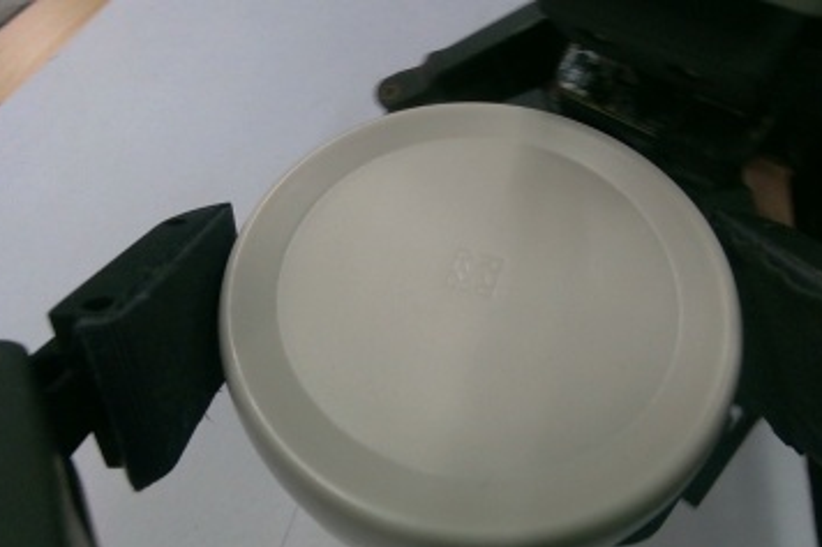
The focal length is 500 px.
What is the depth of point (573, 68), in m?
0.118
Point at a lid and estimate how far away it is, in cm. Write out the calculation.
Pixel: (479, 312)
Edge pixels: (222, 328), (740, 328)
Size in pixels = 740 - 222 = 518 px
True size: about 7.6 cm
Depth = focal length * true size / size in pixels = 500 * 7.6 / 518 = 7.3 cm
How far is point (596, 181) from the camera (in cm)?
8.7
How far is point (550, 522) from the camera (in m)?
0.059
